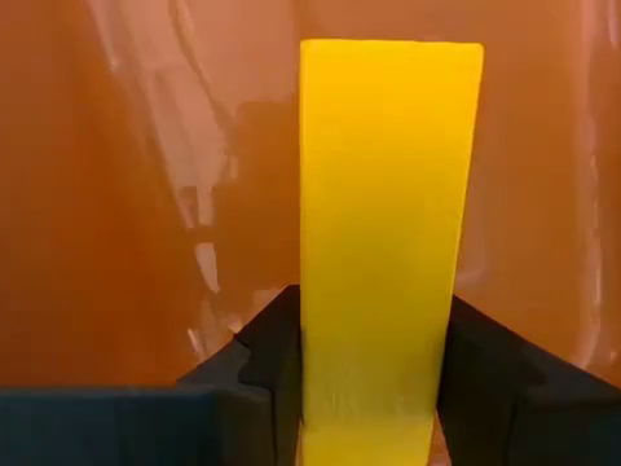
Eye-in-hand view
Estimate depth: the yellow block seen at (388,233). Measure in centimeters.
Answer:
7.5
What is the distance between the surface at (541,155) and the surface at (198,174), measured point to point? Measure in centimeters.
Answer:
11.9
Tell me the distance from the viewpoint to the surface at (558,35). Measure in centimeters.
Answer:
13.7
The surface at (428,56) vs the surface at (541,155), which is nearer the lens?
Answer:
surface at (428,56)
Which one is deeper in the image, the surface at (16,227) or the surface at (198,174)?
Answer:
surface at (198,174)
